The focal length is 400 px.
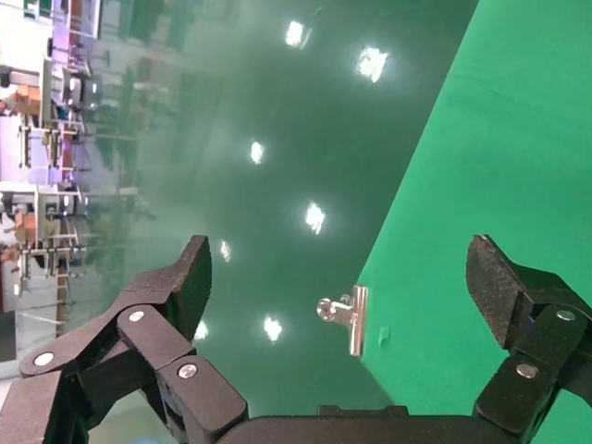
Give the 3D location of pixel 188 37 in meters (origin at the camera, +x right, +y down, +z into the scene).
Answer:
(-0.213, -0.368, 0.813)

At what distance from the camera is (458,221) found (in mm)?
330

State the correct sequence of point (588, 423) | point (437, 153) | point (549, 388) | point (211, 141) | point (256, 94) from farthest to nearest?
point (211, 141) > point (256, 94) > point (437, 153) > point (588, 423) > point (549, 388)

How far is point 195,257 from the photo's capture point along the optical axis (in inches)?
5.48

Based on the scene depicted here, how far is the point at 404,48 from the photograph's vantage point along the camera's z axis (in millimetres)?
374

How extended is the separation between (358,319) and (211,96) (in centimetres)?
49.9

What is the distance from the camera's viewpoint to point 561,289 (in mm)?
115

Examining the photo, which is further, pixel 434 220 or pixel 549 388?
pixel 434 220

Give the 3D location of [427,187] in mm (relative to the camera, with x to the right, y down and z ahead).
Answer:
(117, -31, 353)

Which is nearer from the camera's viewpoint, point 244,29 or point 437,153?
point 437,153

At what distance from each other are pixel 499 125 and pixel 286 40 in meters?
0.330

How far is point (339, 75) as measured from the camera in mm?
448

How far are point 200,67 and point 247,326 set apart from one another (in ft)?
1.594

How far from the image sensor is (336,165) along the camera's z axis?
1.503 ft

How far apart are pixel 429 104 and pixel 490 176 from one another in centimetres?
9.0

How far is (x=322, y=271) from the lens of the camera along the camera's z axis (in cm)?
48.6

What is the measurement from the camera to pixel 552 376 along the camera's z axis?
3.14 inches

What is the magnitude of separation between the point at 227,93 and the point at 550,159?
0.531 m

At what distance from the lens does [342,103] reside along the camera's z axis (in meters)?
0.446

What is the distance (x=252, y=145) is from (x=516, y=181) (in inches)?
16.03

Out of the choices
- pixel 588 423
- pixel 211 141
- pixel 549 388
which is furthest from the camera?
pixel 211 141

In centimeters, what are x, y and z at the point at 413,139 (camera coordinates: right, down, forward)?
(11.0, -7.7, 36.9)

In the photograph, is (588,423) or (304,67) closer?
(588,423)
